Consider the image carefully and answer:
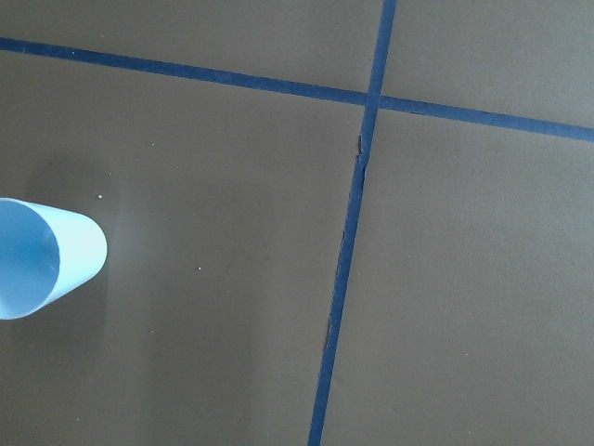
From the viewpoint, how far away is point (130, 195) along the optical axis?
0.352 meters

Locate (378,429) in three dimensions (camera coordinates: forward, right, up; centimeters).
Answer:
(35.3, 6.6, -17.1)

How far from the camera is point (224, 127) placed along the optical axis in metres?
0.348

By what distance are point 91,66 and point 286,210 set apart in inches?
7.78

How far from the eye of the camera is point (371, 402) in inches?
13.87

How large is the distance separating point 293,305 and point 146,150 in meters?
0.175

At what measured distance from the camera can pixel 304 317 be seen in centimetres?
35.2

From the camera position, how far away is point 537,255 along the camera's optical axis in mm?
344

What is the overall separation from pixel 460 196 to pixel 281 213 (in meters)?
0.145

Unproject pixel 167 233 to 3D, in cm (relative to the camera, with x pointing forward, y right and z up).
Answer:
(35.2, -10.7, -1.0)

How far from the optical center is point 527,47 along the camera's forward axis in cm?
33.9

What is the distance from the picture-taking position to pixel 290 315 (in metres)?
0.352

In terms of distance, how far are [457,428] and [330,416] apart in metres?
0.104

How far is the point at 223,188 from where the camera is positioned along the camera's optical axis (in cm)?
35.0

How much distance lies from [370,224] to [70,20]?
11.64 inches

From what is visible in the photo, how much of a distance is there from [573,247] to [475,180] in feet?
0.311

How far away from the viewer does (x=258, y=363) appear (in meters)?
0.354

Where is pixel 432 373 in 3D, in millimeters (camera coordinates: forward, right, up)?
(350, 109, -124)
